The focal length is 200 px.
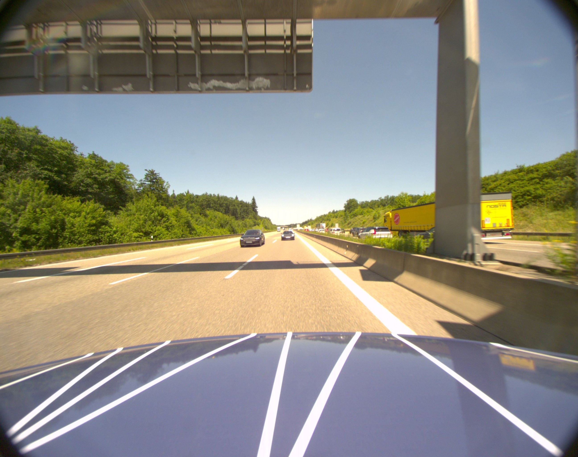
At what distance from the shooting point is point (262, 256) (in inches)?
494

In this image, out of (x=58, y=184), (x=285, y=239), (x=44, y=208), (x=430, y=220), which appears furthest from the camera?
(x=58, y=184)

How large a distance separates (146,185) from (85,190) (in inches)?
1494

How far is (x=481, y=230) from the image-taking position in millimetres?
4207

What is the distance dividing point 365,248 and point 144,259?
13372mm

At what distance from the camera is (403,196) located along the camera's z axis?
189 feet

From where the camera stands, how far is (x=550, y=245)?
11.8 feet

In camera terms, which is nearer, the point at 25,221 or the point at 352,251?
the point at 352,251

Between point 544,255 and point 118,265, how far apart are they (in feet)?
50.4

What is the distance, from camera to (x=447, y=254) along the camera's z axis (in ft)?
15.7

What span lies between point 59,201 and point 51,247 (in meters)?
4.08

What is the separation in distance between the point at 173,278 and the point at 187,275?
584mm

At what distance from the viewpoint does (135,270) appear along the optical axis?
9.24 meters

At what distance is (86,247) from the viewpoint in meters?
17.4

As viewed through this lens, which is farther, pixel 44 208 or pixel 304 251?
pixel 44 208

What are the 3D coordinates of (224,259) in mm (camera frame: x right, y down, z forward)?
(-3756, 1654, 11686)

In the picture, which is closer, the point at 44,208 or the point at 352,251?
the point at 352,251

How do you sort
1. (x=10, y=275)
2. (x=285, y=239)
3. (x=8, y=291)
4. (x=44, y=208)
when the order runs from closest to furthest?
(x=8, y=291)
(x=10, y=275)
(x=44, y=208)
(x=285, y=239)

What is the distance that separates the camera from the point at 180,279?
727 cm

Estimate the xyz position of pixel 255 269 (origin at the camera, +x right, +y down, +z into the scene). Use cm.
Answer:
(-144, 162, 845)

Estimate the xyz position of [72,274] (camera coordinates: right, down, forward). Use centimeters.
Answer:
(-955, 190, 892)

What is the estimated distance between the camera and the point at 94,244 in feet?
60.3

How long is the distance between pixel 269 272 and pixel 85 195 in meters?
51.7
